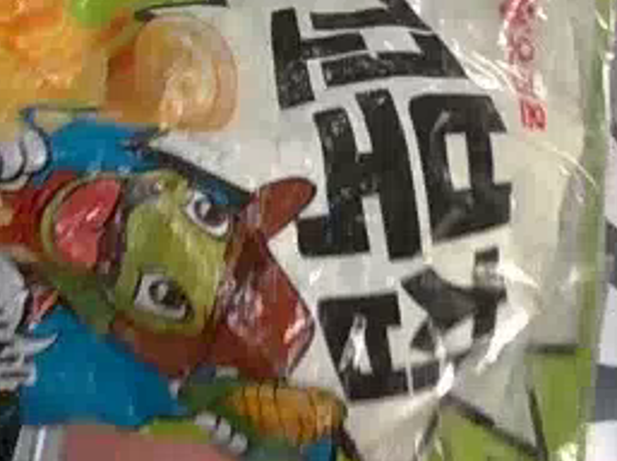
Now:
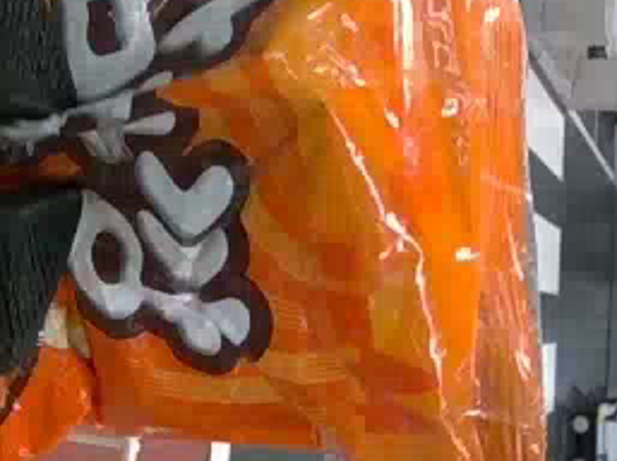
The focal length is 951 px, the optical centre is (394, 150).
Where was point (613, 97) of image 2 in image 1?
out of view
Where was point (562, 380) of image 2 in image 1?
out of view
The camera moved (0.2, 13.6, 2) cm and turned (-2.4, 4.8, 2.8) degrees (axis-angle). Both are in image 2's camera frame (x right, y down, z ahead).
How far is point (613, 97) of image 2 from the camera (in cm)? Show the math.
Same point in image 1: out of view, so can't triangulate
Depth by eye ~ 728.5 cm
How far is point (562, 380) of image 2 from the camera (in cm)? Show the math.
Same point in image 1: out of view, so can't triangulate
Depth by eye ~ 689.0 cm
